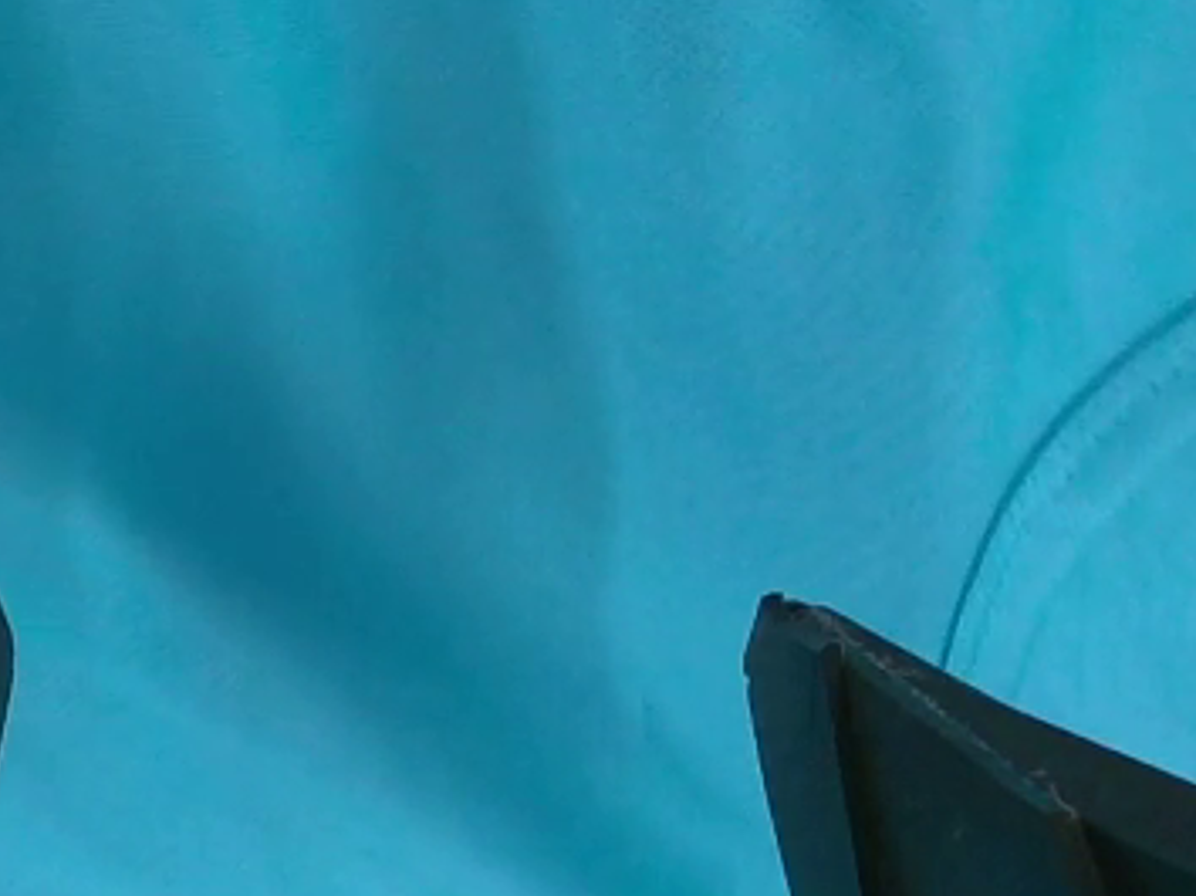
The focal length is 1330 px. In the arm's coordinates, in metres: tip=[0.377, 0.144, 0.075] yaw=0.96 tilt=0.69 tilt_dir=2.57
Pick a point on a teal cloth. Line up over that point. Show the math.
Teal cloth: at (380, 191)
Going straight down, the gripper lands at: (395, 540)
Gap right in the picture ≈ -0.002 m
Gap up in the picture ≈ 0.051 m
Picture right, in the arm's axes = (cos(yaw), sin(yaw)) = (cos(0.96), sin(0.96)) = (0.574, 0.819)
Picture up, in the arm's axes = (-sin(yaw), cos(yaw)) = (-0.819, 0.574)
Move = gap right · picture right + gap up · picture up = -0.002 · (0.574, 0.819) + 0.051 · (-0.819, 0.574) = (-0.043, 0.028) m
New position = tip + move = (0.377, 0.144) + (-0.043, 0.028) = (0.334, 0.172) m
Length of the move = √((-0.043)² + 0.028²) = 0.051 m
Lined up to begin with (within 0.02 m)? 0.051 ≥ 0.02, so no
